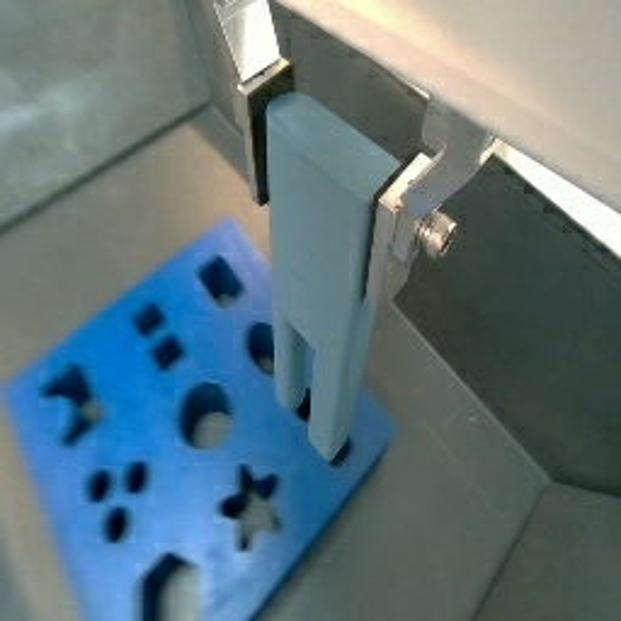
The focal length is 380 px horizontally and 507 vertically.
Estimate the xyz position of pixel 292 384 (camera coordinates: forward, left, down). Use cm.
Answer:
(21.7, 0.6, 3.2)

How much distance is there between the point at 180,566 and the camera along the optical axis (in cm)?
29.4

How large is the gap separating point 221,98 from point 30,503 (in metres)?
0.409

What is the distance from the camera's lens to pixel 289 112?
12.4 centimetres

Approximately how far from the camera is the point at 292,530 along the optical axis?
10.56 inches

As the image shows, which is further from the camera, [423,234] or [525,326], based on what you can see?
[525,326]

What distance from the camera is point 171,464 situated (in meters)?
0.283

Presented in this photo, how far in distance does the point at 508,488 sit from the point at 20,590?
1.323 ft

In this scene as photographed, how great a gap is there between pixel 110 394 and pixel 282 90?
25.4cm

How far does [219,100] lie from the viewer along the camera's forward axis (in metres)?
0.522

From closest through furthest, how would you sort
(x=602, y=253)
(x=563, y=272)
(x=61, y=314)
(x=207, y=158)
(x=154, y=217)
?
(x=602, y=253) → (x=563, y=272) → (x=61, y=314) → (x=154, y=217) → (x=207, y=158)

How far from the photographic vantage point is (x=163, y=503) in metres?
0.272

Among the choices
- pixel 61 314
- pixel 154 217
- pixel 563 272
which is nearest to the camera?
pixel 563 272

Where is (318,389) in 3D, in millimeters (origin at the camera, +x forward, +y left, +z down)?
(181, -7, 28)

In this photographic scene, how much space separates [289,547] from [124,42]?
49.7 centimetres

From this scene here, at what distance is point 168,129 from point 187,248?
21.3 cm

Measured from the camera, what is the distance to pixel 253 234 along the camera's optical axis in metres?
0.443

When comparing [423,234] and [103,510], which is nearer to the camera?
[423,234]

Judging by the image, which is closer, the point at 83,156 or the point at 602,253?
the point at 602,253

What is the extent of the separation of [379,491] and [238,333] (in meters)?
0.160

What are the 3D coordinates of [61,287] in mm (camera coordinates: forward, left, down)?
(401, 258, -18)

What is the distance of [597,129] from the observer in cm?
6.0

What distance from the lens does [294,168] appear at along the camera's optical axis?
12.2 cm
